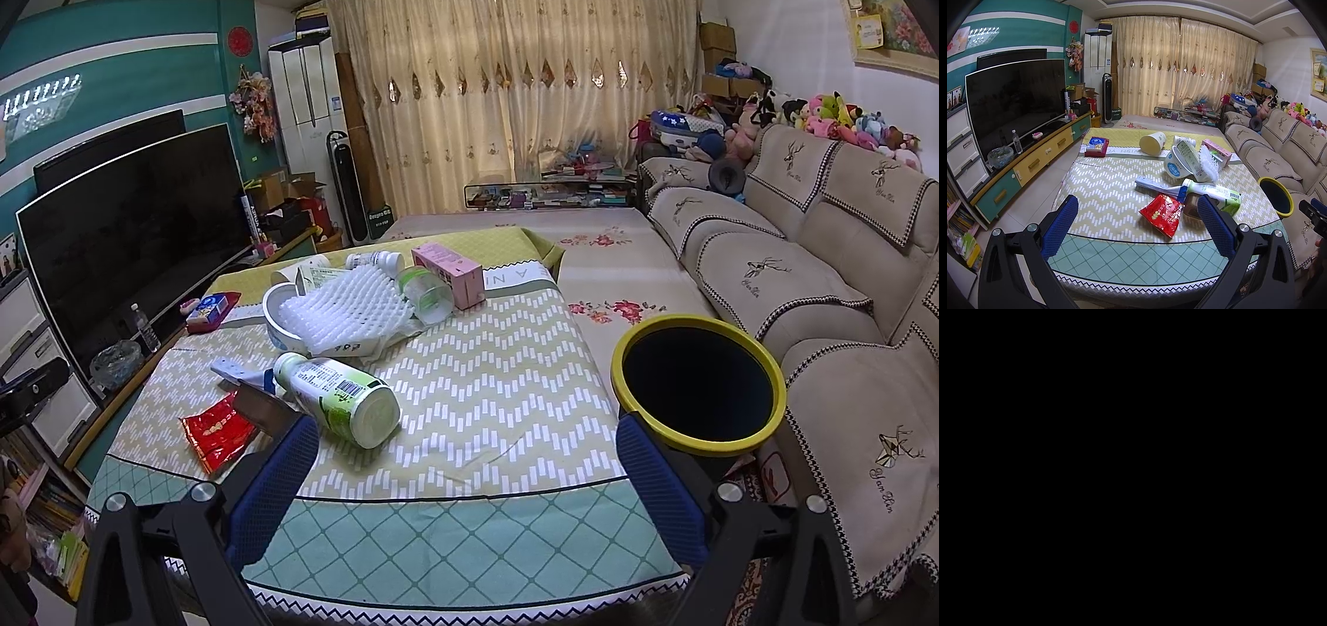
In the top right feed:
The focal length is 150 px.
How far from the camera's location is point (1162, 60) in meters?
2.428

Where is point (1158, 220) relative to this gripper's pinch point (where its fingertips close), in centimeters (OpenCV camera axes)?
(4.6, 9.4, 14.5)

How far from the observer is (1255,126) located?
1.701 metres

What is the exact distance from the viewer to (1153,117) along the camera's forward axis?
8.890 ft

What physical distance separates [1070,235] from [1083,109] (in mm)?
2145

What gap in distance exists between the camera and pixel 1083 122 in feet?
6.728

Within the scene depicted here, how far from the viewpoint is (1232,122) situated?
1882 millimetres

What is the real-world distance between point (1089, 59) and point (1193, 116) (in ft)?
7.242

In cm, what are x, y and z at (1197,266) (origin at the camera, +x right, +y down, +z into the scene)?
(11.3, 20.0, 19.4)

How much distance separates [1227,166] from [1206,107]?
263.5 centimetres

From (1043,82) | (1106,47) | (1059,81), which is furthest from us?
(1106,47)

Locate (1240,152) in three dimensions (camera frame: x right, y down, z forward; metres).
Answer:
(1.307, -0.049, 1.489)

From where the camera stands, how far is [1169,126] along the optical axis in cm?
229.5

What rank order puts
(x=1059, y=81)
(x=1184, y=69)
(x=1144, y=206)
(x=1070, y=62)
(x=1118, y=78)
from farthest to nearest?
(x=1118, y=78) → (x=1184, y=69) → (x=1070, y=62) → (x=1059, y=81) → (x=1144, y=206)

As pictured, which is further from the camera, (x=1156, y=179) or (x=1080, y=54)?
(x=1080, y=54)

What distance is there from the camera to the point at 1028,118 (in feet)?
4.418

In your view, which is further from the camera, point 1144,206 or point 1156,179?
point 1156,179

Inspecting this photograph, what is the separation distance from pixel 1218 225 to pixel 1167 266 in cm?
19.7

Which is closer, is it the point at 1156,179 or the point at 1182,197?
the point at 1182,197

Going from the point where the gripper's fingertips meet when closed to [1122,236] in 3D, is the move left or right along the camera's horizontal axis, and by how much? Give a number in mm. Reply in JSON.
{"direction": "left", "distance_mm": 26}

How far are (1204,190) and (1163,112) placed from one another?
260.5 cm

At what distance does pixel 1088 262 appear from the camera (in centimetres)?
19.8

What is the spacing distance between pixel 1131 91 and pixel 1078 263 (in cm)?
308.1

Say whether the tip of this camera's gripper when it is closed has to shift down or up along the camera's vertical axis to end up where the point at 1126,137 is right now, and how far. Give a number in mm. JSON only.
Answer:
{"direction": "up", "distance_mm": 114}

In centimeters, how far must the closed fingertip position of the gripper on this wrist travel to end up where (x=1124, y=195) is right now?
22.3

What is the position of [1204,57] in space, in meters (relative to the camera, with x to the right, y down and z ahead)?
(1.342, -1.970, 2.150)

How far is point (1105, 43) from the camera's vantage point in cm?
203.5
